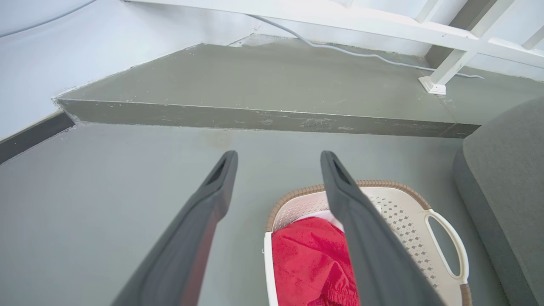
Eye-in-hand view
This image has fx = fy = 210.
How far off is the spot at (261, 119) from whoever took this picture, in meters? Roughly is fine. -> approximately 0.52 m
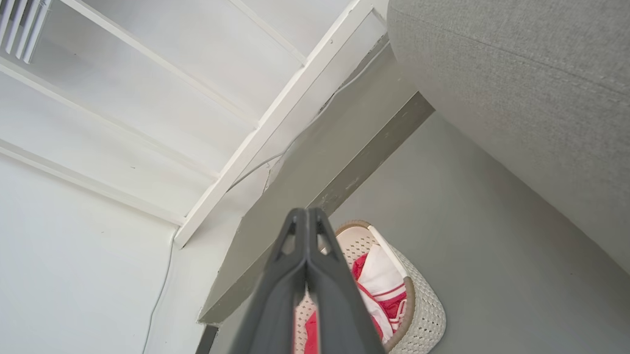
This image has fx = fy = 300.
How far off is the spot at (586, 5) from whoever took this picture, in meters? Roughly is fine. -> approximately 0.18 m
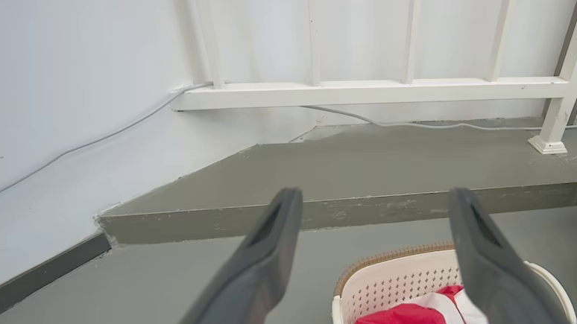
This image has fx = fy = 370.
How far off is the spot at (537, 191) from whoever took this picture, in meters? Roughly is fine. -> approximately 0.72 m
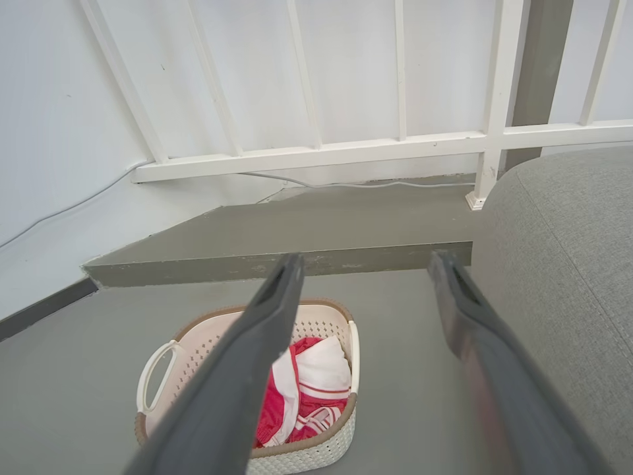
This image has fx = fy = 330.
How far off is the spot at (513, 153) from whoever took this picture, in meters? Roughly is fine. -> approximately 0.84 m
